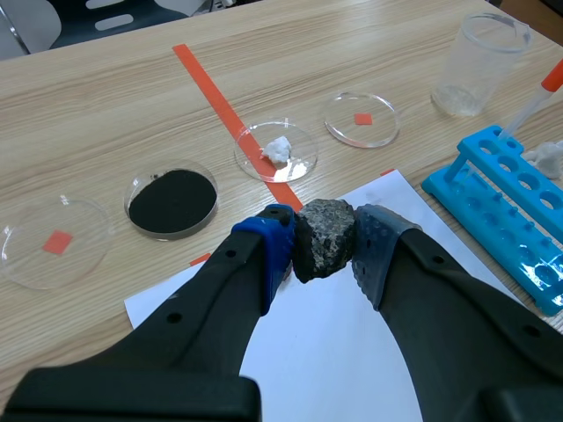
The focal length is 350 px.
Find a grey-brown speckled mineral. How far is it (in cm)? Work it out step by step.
Pixel: (325, 226)
Endpoints: (324, 200), (324, 277)
Span in the image = 277 - 200 = 77 px
Real span ≈ 3.3 cm
Depth = focal length * real span / span in the image = 350 * 3.3 / 77 = 15.0 cm
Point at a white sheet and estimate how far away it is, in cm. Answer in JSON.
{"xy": [323, 358], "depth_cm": 26.5}
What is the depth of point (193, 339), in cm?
7.2
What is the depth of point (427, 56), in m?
0.50
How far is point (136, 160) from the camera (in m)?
0.36
